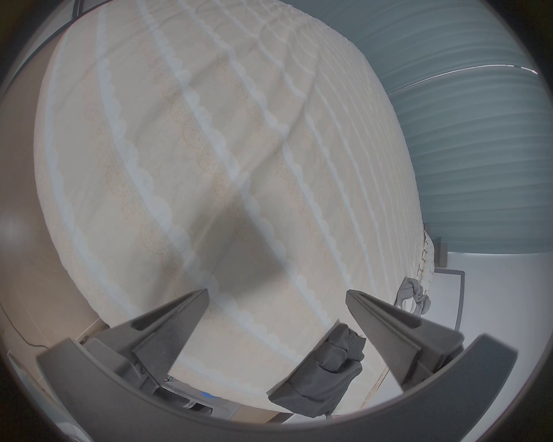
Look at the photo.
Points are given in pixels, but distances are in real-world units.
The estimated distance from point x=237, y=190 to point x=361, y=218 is 24.2 centimetres.
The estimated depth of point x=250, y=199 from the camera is 14.7 centimetres.
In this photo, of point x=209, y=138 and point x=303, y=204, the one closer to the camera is point x=209, y=138.
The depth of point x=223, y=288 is 12.9 centimetres.
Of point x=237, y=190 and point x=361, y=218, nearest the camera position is point x=237, y=190.
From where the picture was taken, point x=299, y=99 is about 18.2 centimetres away.
